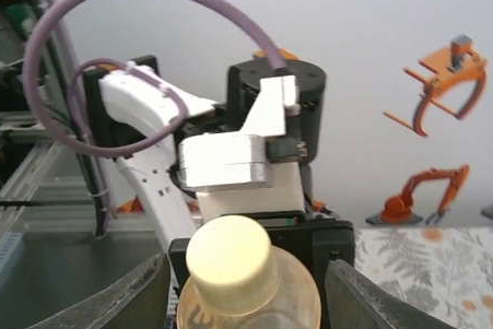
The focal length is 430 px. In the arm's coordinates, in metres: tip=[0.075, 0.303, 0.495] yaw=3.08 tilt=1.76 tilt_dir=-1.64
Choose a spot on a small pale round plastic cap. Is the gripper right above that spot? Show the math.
Small pale round plastic cap: at (232, 266)
Where the gripper would land: (247, 267)
Gap right in the picture ≈ -0.005 m
Gap up in the picture ≈ -0.006 m
Picture right, in the arm's axes = (cos(yaw), sin(yaw)) = (cos(3.08), sin(3.08)) = (-0.998, 0.062)
Picture up, in the arm's axes = (-sin(yaw), cos(yaw)) = (-0.062, -0.998)
Move = gap right × picture right + gap up × picture up = -0.005 × (-0.998, 0.062) + (-0.006) × (-0.062, -0.998) = (0.005, 0.006) m
Goal = tip + move = (0.075, 0.303) + (0.005, 0.006) = (0.080, 0.309) m
Distance to move = √(0.005² + 0.006²) = 0.008 m
Lined up (within 0.02 m)? 0.008 < 0.02, so yes
